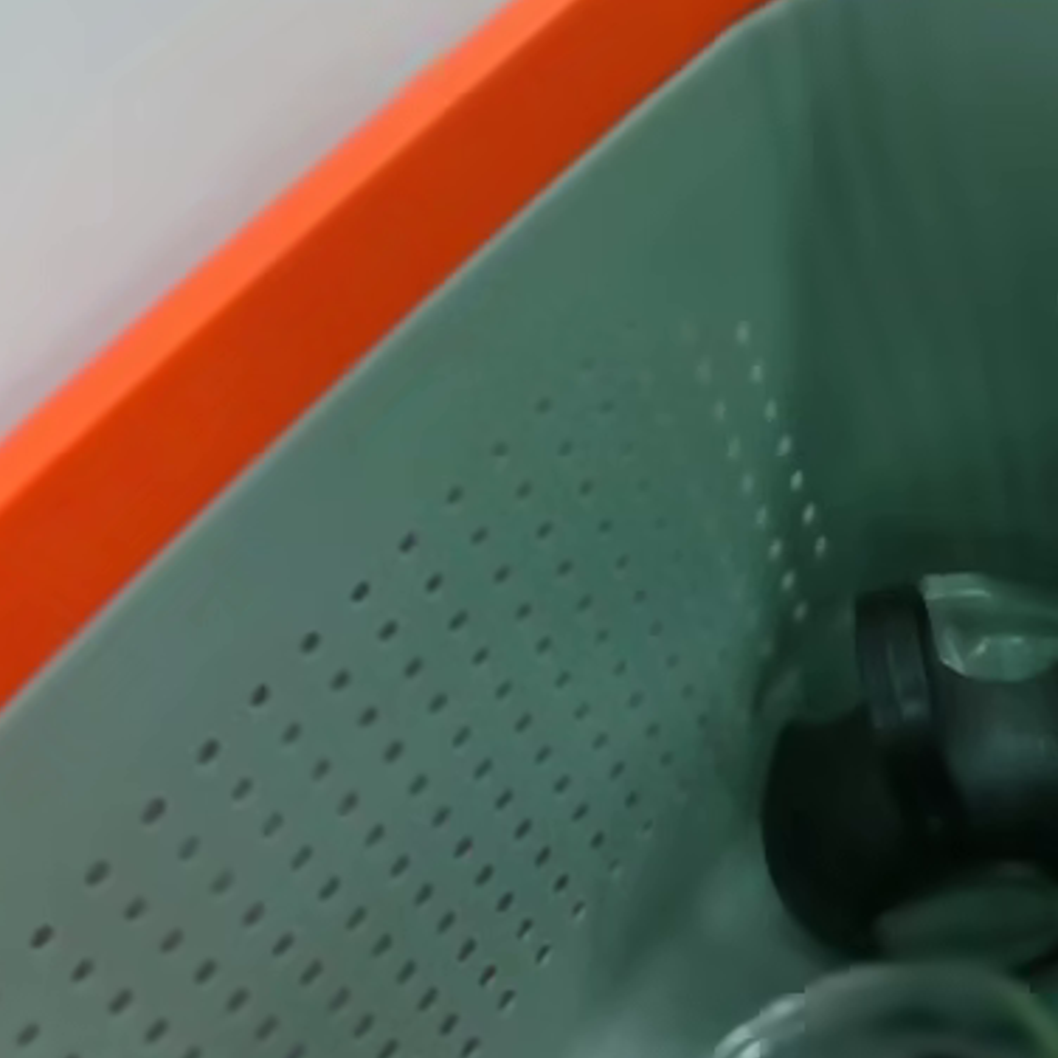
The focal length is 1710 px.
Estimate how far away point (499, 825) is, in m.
0.295
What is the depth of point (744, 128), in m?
0.276
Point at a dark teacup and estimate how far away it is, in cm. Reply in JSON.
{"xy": [960, 789], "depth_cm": 30.4}
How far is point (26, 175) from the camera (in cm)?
22.1
